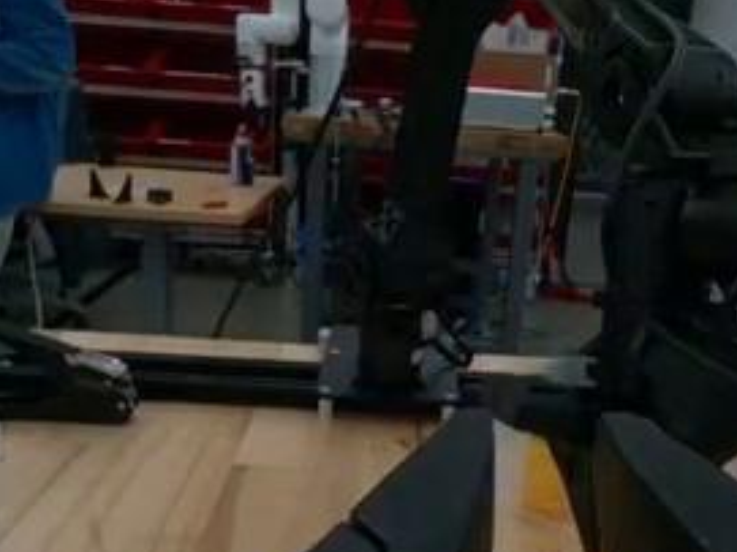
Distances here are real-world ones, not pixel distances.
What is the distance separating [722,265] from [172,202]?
184.4 cm

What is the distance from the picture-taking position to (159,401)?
772 mm

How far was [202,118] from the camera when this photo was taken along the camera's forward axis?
3.59 metres

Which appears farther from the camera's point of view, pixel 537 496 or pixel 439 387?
pixel 439 387

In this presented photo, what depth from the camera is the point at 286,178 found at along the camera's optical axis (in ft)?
8.26

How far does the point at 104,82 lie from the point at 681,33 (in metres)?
3.38

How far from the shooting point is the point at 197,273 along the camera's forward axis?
12.463 feet

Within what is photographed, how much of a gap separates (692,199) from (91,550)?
1.298 feet

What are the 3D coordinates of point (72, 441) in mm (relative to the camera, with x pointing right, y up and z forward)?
(-219, -125, 684)

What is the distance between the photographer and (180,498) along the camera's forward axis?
1.981 ft

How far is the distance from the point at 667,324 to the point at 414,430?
1.139 ft

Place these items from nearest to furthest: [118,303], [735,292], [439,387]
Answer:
[735,292] → [439,387] → [118,303]

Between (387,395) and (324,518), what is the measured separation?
19.8 centimetres

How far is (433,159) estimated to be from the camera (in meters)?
0.70

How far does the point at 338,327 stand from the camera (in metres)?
0.86

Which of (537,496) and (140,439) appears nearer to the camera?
(537,496)

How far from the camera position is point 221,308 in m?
3.36

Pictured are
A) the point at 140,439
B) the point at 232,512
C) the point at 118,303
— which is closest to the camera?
the point at 232,512

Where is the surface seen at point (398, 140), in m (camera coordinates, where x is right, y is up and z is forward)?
(0.026, 0.106, 0.700)

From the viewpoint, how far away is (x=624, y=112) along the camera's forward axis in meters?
0.43

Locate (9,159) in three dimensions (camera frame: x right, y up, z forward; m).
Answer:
(-0.639, 0.209, 1.682)

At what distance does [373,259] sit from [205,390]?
0.19 metres
